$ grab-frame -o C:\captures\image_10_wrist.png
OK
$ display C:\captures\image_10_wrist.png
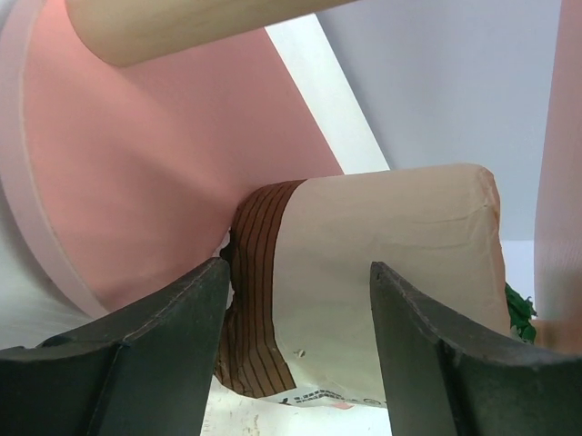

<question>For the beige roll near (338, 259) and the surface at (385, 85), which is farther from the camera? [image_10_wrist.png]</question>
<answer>The surface at (385, 85).</answer>
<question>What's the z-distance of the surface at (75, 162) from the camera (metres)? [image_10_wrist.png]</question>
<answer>Roughly 0.125 meters.</answer>
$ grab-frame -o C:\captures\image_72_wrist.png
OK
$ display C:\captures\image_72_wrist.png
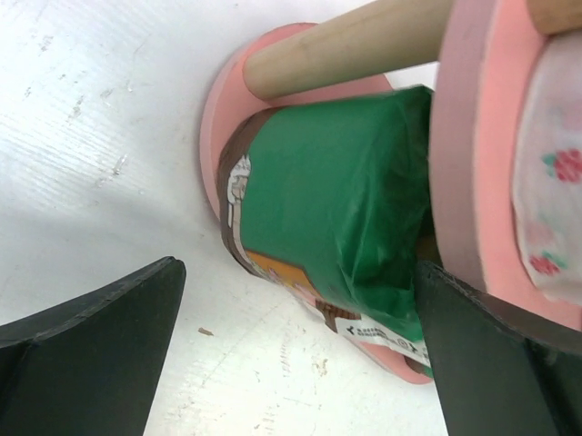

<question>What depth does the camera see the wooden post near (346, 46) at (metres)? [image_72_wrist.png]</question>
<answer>Roughly 0.174 meters.</answer>
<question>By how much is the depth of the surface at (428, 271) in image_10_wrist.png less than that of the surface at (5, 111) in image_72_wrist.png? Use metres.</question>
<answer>0.065 meters.</answer>
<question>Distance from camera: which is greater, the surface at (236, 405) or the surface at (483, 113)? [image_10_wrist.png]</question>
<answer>The surface at (483, 113).</answer>
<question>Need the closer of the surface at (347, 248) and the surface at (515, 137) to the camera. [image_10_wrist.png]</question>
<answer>The surface at (347, 248).</answer>
